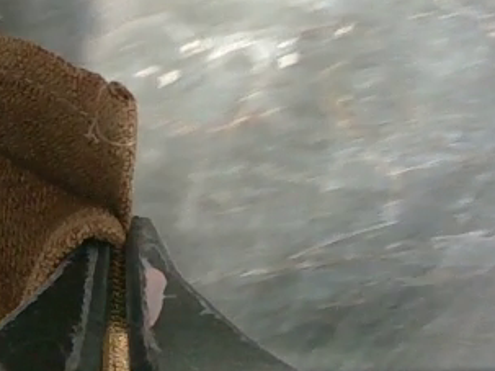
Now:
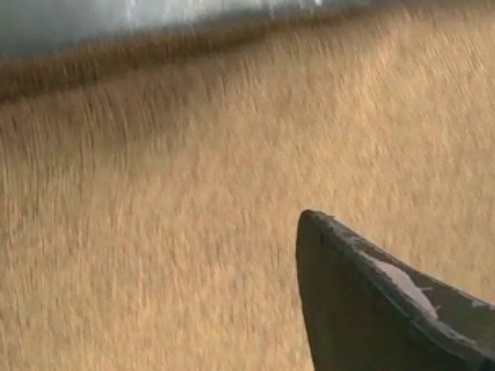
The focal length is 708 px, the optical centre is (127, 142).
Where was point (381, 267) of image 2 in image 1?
on the gripper
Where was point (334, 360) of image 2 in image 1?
on the gripper
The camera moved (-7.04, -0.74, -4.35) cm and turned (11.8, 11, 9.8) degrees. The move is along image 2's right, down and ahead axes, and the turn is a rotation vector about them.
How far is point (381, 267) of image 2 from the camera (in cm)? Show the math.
Match in image 1: it moves with the camera, so can't triangulate
Depth ≈ 11.0 cm
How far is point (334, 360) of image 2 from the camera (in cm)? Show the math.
Match in image 1: it moves with the camera, so can't triangulate
Depth ≈ 12.1 cm
